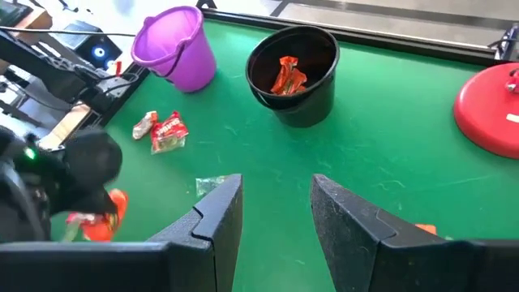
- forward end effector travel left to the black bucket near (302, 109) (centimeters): 30.1
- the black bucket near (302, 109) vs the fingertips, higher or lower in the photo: higher
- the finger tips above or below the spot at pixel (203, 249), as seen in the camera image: above
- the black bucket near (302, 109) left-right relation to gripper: right
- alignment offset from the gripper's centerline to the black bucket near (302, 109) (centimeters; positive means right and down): 5.6, 3.5
